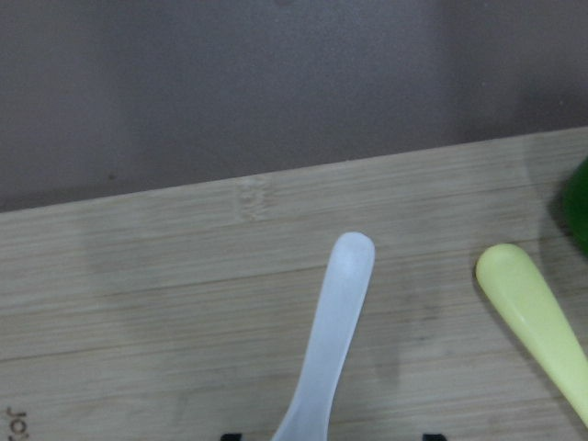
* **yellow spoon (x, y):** <533, 312>
